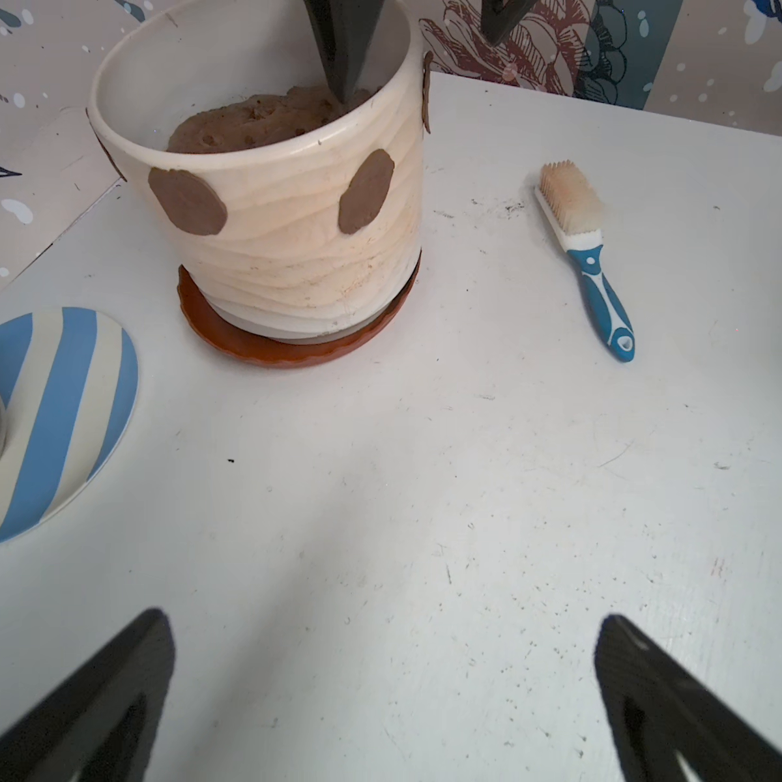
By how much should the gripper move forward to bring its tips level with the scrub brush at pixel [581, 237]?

32.1 centimeters.

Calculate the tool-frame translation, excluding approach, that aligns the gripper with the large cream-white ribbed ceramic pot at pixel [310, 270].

4.5 centimeters left, 2.6 centimeters up.

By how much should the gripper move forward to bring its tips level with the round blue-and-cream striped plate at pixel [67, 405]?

25.1 centimeters.

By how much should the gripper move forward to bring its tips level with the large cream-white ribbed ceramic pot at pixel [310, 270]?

19.8 centimeters.

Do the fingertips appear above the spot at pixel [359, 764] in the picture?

Yes.

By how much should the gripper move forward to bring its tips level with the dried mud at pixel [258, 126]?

28.5 centimeters.

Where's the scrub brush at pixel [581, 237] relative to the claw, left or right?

Right.

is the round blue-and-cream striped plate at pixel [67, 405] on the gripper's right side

No.

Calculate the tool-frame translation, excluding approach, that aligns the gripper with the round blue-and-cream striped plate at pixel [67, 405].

26.1 centimeters left, 9.0 centimeters down.

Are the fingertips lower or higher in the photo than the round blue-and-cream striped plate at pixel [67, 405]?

Lower.

